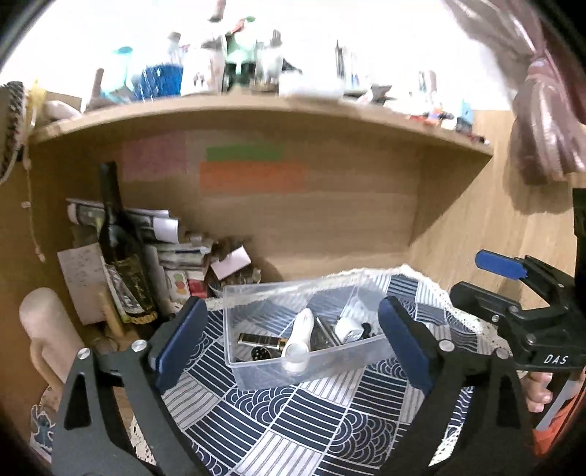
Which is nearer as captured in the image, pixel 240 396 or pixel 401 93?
pixel 240 396

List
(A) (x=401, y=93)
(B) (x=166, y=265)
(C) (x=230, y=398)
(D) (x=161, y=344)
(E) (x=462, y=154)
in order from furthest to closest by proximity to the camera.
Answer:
(A) (x=401, y=93) > (E) (x=462, y=154) > (B) (x=166, y=265) > (C) (x=230, y=398) > (D) (x=161, y=344)

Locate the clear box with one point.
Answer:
(234,311)

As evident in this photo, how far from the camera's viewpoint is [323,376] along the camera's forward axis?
0.26 meters

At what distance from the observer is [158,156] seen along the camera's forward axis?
360 millimetres

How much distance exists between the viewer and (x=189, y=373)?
25.1 cm

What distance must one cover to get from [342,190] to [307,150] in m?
0.12

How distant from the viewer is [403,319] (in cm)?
8.8

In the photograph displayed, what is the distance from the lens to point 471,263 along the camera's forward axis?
0.36m

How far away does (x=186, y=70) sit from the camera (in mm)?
184

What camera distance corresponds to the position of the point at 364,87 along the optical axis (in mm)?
367

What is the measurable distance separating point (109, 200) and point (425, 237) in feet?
2.12

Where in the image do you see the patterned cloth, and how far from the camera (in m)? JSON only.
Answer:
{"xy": [293, 420], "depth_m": 0.204}

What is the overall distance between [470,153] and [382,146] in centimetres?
20.6

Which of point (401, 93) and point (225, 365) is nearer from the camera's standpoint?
point (225, 365)

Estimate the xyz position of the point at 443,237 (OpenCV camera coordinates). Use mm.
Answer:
(351, 3, 439)

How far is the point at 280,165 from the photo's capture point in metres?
0.43

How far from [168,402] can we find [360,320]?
0.35 m

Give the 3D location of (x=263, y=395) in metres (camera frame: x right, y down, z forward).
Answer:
(-0.037, 0.206, 0.236)
